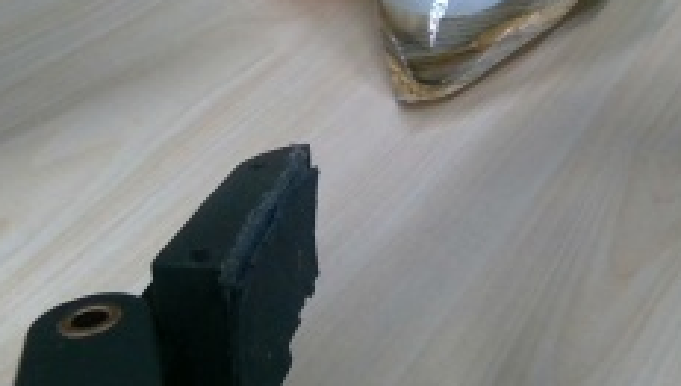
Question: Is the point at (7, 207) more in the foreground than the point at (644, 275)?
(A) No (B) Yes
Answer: (A) No

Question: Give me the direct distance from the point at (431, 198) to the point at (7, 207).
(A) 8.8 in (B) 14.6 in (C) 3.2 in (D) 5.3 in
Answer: (D) 5.3 in

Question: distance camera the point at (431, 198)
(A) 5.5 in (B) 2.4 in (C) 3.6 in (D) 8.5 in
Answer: (D) 8.5 in

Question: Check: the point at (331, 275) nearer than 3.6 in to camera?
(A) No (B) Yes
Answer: (A) No

